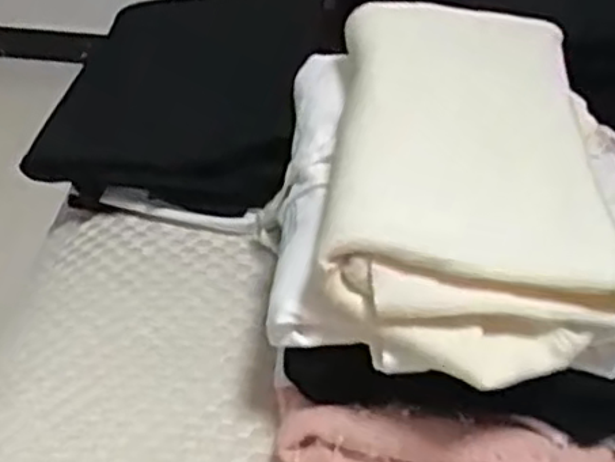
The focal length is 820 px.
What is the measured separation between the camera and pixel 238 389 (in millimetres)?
628

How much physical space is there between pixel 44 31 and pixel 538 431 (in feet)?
5.11

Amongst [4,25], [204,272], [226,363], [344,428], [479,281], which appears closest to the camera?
[479,281]

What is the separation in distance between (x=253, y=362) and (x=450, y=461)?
18.3cm

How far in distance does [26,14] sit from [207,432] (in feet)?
4.69

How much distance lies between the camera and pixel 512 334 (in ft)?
1.61

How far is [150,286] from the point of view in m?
0.72

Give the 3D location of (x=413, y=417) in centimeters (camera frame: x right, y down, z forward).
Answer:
(7.1, 12.6, 54.9)

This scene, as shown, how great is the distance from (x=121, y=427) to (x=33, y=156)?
1.005ft

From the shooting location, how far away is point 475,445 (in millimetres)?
537

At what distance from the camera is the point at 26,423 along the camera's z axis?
61.2 centimetres

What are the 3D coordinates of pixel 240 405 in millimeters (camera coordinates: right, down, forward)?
(-50, 131, 617)

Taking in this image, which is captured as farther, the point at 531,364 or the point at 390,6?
the point at 390,6

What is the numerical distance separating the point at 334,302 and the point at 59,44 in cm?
149.5

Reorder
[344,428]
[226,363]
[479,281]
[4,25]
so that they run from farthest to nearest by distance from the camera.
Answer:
1. [4,25]
2. [226,363]
3. [344,428]
4. [479,281]

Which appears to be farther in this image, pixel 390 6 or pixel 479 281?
pixel 390 6

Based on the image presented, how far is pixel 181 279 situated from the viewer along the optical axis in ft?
2.36

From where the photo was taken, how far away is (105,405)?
62.1cm

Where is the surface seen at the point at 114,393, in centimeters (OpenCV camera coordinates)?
(-14.6, 12.3, 62.9)

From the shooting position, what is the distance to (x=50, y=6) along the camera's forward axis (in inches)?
68.71

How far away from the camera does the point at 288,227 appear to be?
2.015ft

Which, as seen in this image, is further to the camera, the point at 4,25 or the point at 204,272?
the point at 4,25

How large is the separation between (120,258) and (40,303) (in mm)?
76
